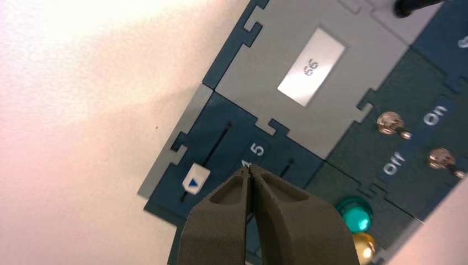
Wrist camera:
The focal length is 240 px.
Quick check: the top slider wider than 2.8 centimeters? Yes or no?
no
Please, the length of the top slider (cm)? Number only.
2.2
The top slider — depth (cm)? Number only.
16.9
